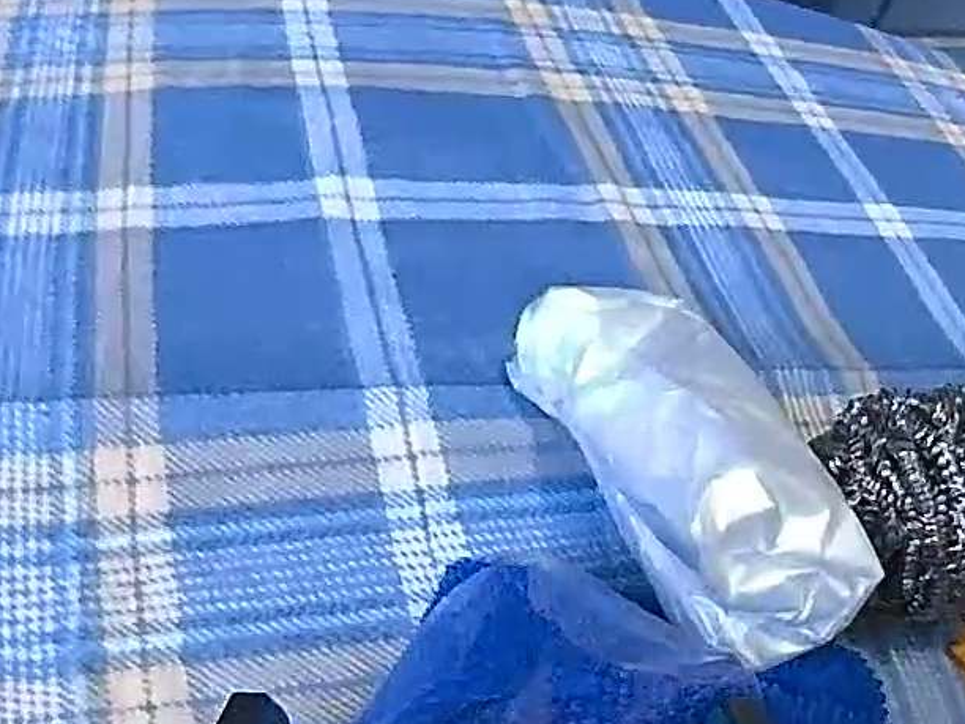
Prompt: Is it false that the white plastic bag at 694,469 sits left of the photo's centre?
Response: Yes.

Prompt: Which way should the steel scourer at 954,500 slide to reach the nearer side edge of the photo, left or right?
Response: Right.

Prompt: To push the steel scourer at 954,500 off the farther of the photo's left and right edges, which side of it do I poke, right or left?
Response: Right.

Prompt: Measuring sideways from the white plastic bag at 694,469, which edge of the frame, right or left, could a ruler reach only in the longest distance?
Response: Left.

